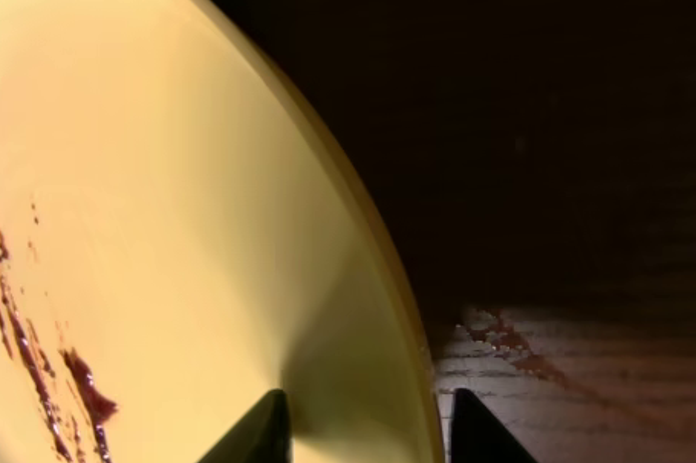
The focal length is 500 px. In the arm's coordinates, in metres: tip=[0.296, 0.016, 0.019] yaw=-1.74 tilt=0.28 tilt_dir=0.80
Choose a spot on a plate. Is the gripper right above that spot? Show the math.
Plate: pixel (101, 139)
Going straight down, the gripper lands at: (364, 429)
Error right in the image ≈ -0.062 m
Error up in the image ≈ 0.053 m
Image right, in the arm's axes = (cos(yaw), sin(yaw)) = (cos(-1.74), sin(-1.74)) = (-0.168, -0.986)
Image up, in the arm's axes = (-sin(yaw), cos(yaw)) = (0.986, -0.168)
Move = error right × image right + error up × image up = -0.062 × (-0.168, -0.986) + 0.053 × (0.986, -0.168) = (0.063, 0.052) m
New position = tip + move = (0.296, 0.016) + (0.063, 0.052) = (0.359, 0.068) m
Distance to move = √(0.063² + 0.052²) = 0.082 m
Lined up (within 0.02 m)? 0.082 ≥ 0.02, so no
